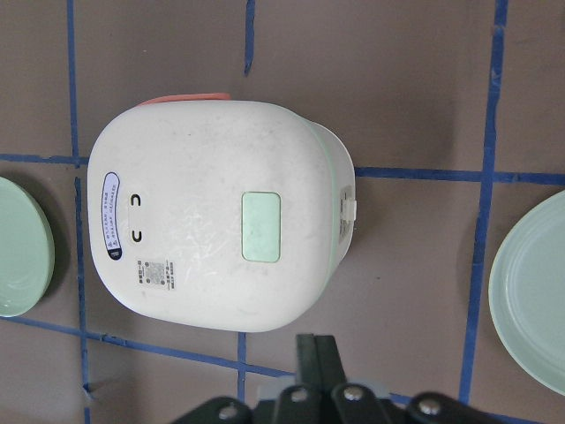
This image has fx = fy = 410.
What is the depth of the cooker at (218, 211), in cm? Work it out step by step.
Real span: about 16.2 cm
Opposite edges: (201, 327), (236, 101)
Apparent span = sqrt((236 - 201)^2 + (327 - 101)^2) = 229 px
Distance = focal length * real span / apparent span = 410 * 16.2 / 229 = 29.0 cm
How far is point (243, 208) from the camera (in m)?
0.264
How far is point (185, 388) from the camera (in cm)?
53.0
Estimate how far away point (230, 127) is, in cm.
26.3
